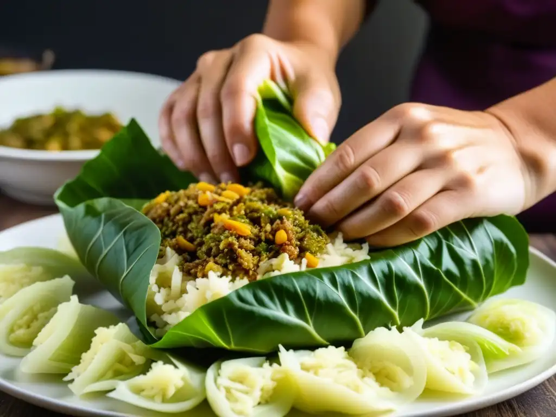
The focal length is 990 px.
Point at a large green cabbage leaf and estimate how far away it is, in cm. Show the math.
Position in the image: (289, 295)
Endpoints: (69, 232), (523, 282)
Size in the image = √((523 - 69)² + (282 - 232)²) = 457 px
Physical size ≈ 27.9 cm
Distance from the camera = focal length · physical size / size in the image = 990 · 27.9 / 457 = 60.4 cm
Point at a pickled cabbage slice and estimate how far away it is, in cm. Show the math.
Position in the image: (66, 337)
Endpoints: (25, 372), (99, 308)
Size in the image = √((99 - 25)² + (372 - 308)²) = 98 px
Physical size ≈ 5.6 cm
Distance from the camera = focal length · physical size / size in the image = 990 · 5.6 / 98 = 56.6 cm
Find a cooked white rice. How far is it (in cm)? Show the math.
Position in the image: (213, 286)
Endpoints: (148, 300), (367, 247)
Size in the image = √((367 - 148)² + (300 - 247)²) = 225 px
Physical size ≈ 13.2 cm
Distance from the camera = focal length · physical size / size in the image = 990 · 13.2 / 225 = 58.1 cm
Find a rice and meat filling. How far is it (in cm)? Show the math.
Position in the image: (229, 246)
Endpoints: (156, 262), (366, 244)
Size in the image = √((366 - 156)² + (262 - 244)²) = 211 px
Physical size ≈ 12.6 cm
Distance from the camera = focal length · physical size / size in the image = 990 · 12.6 / 211 = 59.1 cm
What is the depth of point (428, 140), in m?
0.596
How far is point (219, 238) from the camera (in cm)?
58.9
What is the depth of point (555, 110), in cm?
66.2
